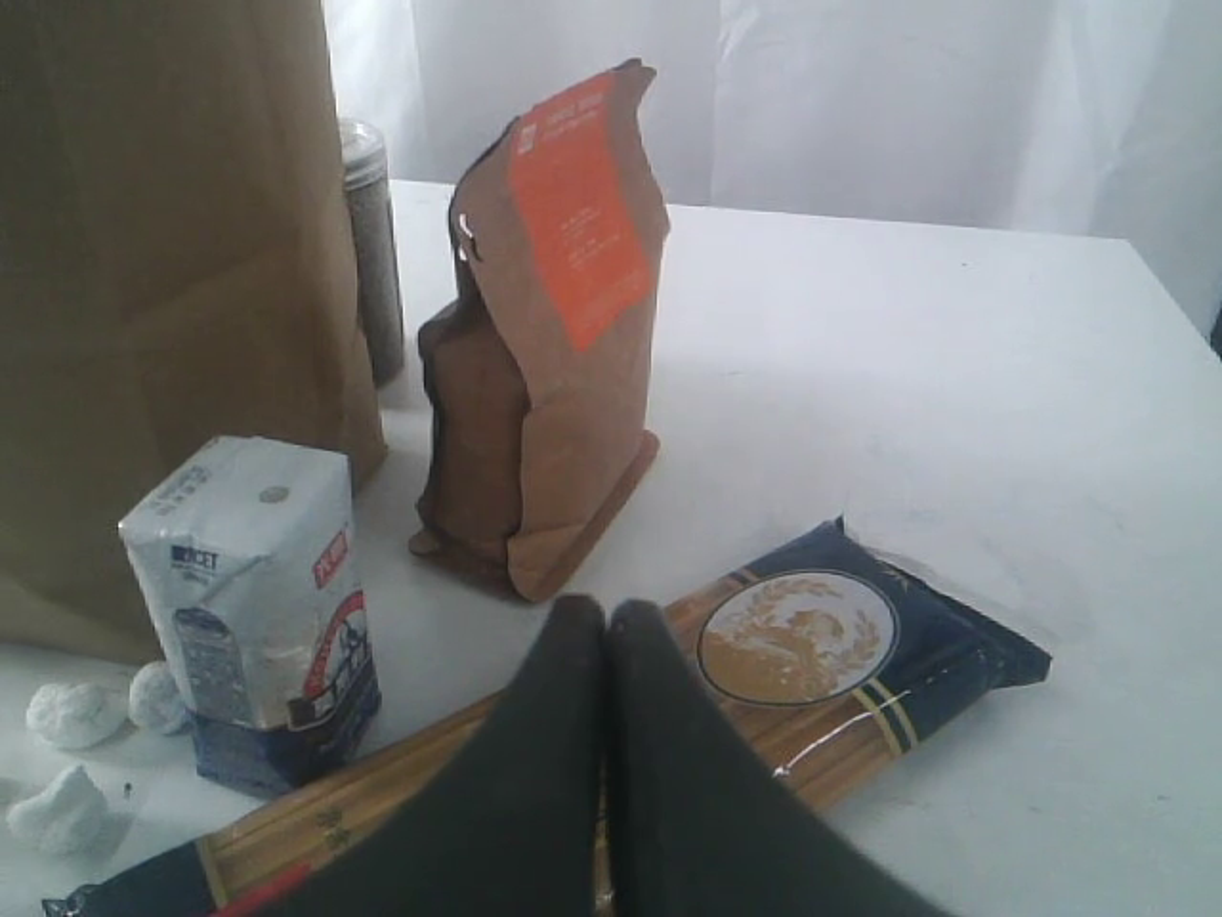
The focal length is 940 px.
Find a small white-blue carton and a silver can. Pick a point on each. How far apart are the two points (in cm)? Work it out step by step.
Small white-blue carton: at (256, 612), depth ≈ 24.6 cm
Silver can: at (373, 249), depth ≈ 46.9 cm
Gap across the image ≈ 13.6 cm
Depth gap = 46.9 − 24.6 = 22.3 cm
Straight-line distance = √(gap across the image² + depth gap²) = √(13.6² + 22.3²) = 26.1 cm
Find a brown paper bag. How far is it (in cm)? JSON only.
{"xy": [153, 287], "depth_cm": 28.0}
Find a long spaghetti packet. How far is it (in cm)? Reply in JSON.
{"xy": [841, 658], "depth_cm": 31.0}
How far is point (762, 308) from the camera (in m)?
0.596
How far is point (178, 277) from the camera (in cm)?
28.6
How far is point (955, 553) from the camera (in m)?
0.393
